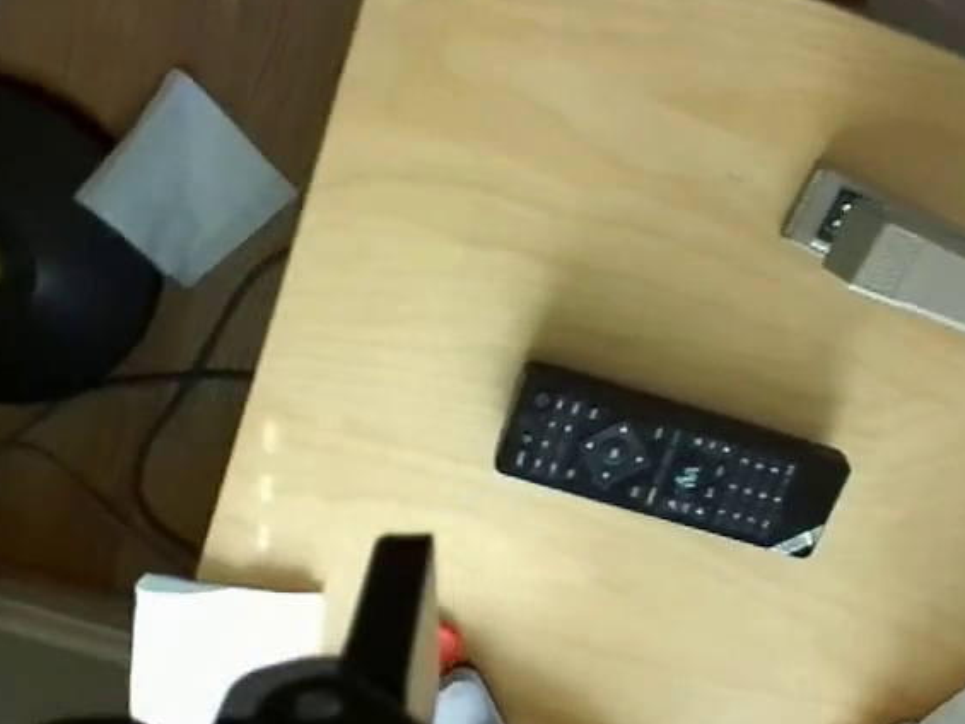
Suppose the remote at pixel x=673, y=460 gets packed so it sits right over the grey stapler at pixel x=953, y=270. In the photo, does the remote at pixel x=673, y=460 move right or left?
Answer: right
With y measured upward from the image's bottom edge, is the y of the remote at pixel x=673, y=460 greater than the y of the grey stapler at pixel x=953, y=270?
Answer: no
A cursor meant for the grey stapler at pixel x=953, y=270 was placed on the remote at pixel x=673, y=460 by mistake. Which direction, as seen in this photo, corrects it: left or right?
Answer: right
